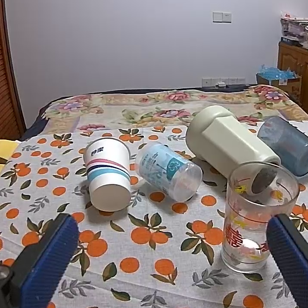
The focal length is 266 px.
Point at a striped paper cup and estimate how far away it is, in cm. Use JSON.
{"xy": [107, 173], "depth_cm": 31.4}
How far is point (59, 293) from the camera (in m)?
0.218
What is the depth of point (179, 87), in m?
2.341
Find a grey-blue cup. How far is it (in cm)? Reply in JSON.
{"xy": [290, 141], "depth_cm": 38.9}
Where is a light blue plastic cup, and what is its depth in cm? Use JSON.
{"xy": [168, 171], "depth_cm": 32.9}
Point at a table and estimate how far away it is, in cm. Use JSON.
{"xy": [176, 290], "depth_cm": 23.2}
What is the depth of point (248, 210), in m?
0.204
